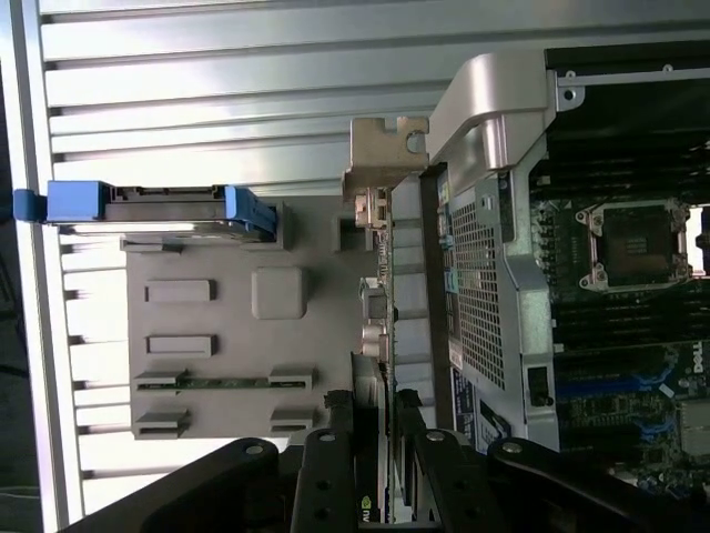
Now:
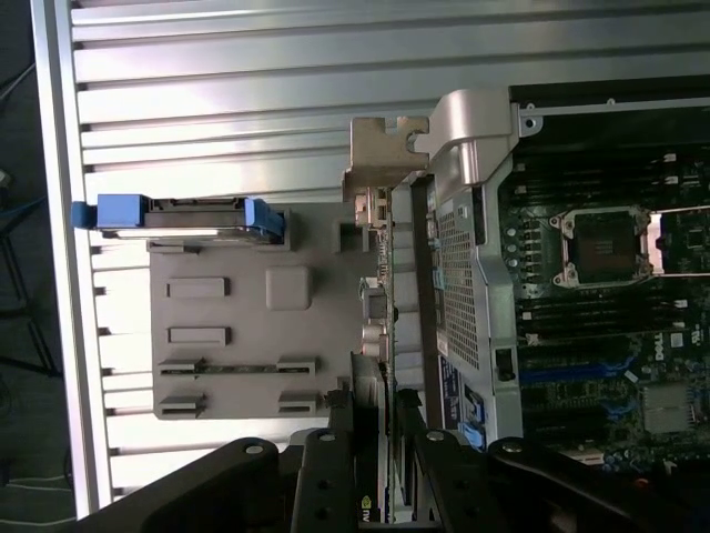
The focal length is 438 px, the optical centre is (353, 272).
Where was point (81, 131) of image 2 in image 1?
[50, 115]
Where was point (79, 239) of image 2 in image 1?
[47, 236]
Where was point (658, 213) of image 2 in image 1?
[699, 207]
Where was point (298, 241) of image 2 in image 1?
[294, 239]
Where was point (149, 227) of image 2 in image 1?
[111, 220]
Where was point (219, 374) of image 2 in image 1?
[203, 389]
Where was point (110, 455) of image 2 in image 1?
[83, 478]
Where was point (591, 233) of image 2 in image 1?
[622, 230]
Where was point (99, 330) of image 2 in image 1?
[70, 338]
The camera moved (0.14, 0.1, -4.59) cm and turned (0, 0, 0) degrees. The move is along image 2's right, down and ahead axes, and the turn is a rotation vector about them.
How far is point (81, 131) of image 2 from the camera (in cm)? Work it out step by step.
In image 1: (50, 115)
Lens distortion: small
Without the rotation = (50, 115) rotated by (0, 0, 0) degrees = (50, 115)
Parallax in x = 50 − 81 = -31 px
Pixels from centre = 50 − 353 = -303 px
Depth = (focal length × move right − pixels from centre × move ahead) / parallax = (438 × 0.14 − (-303) × (-4.59)) / (-31) = (61.32 − 1390.77) / (-31) = -1329.45 / (-31) = 42.9 cm
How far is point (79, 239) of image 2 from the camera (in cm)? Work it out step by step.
In image 1: (47, 236)
Lens distortion: small
Without the rotation = (47, 236) rotated by (0, 0, 0) degrees = (47, 236)
Parallax in x = 47 − 79 = -32 px
Pixels from centre = 47 − 353 = -306 px
Depth = (focal length × move right − pixels from centre × move ahead) / parallax = (438 × 0.14 − (-306) × (-4.59)) / (-32) = (61.32 − 1404.54) / (-32) = -1343.22 / (-32) = 42.0 cm
